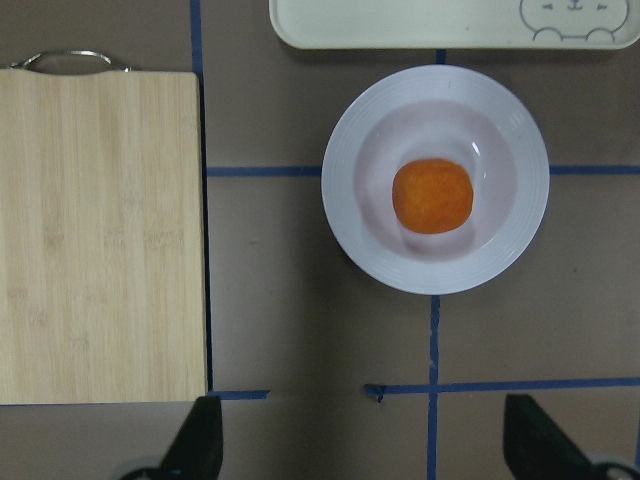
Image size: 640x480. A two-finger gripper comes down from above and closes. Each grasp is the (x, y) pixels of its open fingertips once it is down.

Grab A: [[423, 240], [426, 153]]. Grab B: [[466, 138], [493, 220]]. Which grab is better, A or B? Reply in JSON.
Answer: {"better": "A", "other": "misses"}

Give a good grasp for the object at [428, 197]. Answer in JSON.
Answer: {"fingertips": [[383, 197], [476, 196]]}

